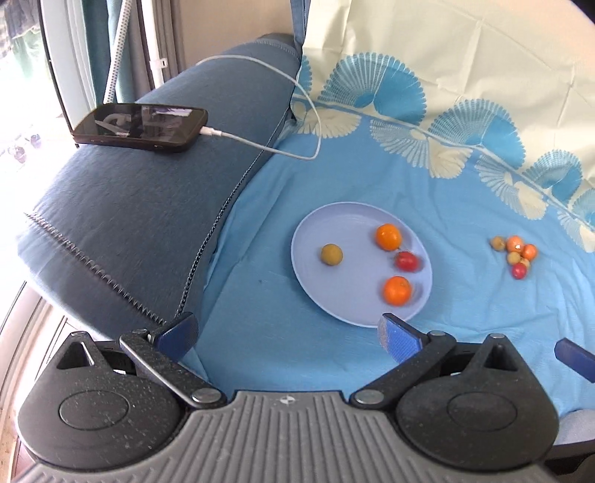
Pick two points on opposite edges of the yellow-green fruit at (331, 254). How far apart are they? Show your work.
Physical size ≈ 2.9 cm
Endpoints: (320, 254), (343, 254)
Size in pixels = 343 − 320 = 23 px
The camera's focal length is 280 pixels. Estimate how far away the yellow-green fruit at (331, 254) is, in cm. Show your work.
Distance = focal length × physical size ÷ size in pixels = 280 × 2.9 ÷ 23 = 35.3 cm
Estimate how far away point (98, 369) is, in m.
0.060
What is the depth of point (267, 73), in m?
0.428
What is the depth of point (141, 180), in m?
0.222
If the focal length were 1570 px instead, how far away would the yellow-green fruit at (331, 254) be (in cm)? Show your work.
Distance = focal length × physical size ÷ size in pixels = 1570 × 2.9 ÷ 23 = 198.0 cm
